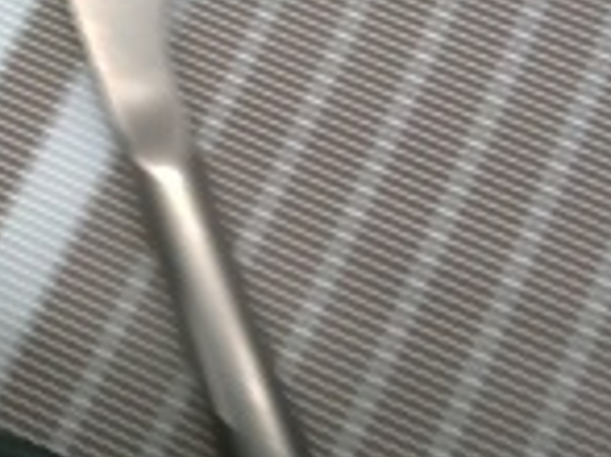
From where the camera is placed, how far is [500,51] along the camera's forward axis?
0.15 m

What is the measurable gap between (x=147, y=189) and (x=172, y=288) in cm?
1.6

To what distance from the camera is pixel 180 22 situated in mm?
142

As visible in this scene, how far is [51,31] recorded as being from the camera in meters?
0.14

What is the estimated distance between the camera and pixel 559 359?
0.464 feet

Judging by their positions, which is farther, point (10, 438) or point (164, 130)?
point (164, 130)

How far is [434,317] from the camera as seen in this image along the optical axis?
0.14 m

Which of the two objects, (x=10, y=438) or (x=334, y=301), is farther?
(x=334, y=301)

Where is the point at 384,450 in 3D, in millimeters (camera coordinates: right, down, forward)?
(11, 32, 137)

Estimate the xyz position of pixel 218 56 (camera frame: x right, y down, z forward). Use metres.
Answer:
(-0.014, -0.027, 0.142)

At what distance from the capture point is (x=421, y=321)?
140mm

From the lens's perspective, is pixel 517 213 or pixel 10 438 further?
pixel 517 213

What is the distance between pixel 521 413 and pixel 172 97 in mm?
70

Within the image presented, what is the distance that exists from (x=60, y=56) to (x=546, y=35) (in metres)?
0.08

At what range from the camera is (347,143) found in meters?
0.14

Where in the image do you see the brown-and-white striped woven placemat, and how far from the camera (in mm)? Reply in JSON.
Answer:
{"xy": [579, 64], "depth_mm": 148}

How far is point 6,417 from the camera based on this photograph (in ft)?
0.43

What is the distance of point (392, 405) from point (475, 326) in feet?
0.06
